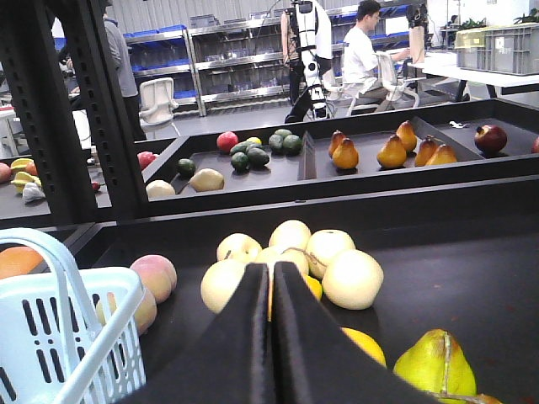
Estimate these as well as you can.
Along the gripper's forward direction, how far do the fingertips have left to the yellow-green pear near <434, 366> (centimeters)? 19.6 centimeters.
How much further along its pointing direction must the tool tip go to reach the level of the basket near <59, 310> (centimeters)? 17.0 centimeters.
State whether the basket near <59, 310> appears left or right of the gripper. Left.
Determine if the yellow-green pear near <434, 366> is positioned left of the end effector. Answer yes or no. No.
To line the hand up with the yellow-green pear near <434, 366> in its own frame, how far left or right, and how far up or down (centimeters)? 15.4 centimeters to the right, then 21.8 centimeters down.
